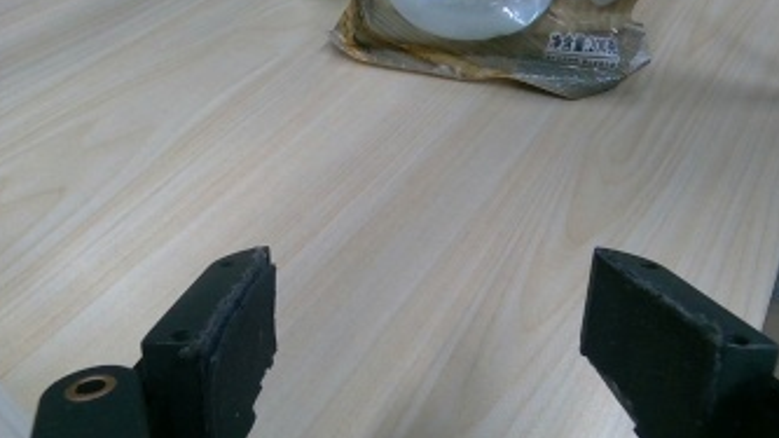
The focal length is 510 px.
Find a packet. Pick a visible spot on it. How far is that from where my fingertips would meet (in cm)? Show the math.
Where the fingertips would meet: pixel (429, 284), depth ≈ 11.4 cm
Packet: pixel (567, 45), depth ≈ 22.5 cm
Forward = object depth − fingertip depth = 22.5 − 11.4 = 11.1 cm
Right of the fingertips ≈ 7.1 cm
Down from the fingertips ≈ -9.9 cm
Straight-line distance = √(forward² + right² + down²) = √(11.1² + 7.1² + (-9.9)²) = 16.5 cm
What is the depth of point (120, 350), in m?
0.158
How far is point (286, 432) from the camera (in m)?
0.148
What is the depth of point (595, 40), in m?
0.226
